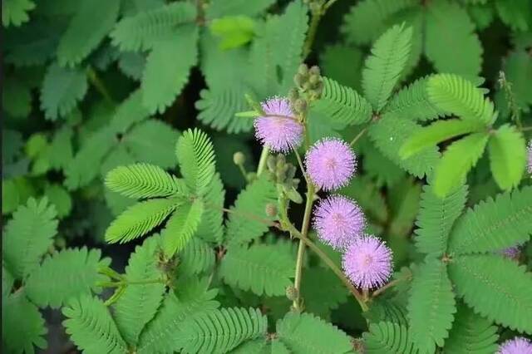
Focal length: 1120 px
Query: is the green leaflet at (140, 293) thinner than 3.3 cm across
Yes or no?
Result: Yes
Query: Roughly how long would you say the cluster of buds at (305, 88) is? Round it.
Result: 2 cm
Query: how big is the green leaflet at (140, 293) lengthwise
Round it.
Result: 4 cm
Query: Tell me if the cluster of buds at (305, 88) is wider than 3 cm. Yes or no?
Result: No
